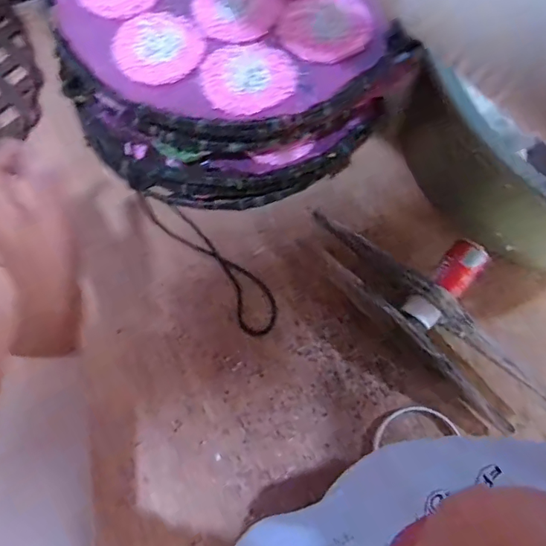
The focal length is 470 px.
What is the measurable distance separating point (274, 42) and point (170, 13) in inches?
3.92

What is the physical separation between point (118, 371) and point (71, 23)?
1.078ft

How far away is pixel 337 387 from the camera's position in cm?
47.4

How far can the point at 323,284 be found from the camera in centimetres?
49.8

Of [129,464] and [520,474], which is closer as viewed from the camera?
[520,474]

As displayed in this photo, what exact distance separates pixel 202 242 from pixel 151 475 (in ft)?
0.768

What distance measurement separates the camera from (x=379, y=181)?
0.539 meters

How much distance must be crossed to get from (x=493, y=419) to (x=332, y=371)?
0.156 m

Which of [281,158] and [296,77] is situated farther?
[281,158]

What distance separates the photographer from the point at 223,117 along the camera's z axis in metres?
0.391

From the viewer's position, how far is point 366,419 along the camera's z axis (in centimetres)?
46.9

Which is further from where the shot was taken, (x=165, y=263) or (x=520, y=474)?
(x=165, y=263)

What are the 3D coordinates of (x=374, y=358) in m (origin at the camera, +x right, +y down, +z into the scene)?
(0.103, 0.087, 0.485)

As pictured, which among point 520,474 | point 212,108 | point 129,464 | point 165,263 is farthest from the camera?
point 165,263

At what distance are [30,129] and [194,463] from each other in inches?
16.11

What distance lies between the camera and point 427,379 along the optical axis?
1.562ft

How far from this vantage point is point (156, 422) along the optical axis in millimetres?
447

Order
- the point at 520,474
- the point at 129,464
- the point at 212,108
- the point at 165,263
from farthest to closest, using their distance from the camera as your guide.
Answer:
the point at 165,263 → the point at 129,464 → the point at 212,108 → the point at 520,474

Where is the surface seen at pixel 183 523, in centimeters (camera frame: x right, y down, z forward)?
(-8.2, 22.9, 42.7)

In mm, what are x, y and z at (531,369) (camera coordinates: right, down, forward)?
(261, 97, 490)

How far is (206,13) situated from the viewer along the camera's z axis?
426mm

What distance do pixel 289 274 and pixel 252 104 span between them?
0.183 meters

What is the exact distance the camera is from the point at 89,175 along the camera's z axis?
1.679 ft
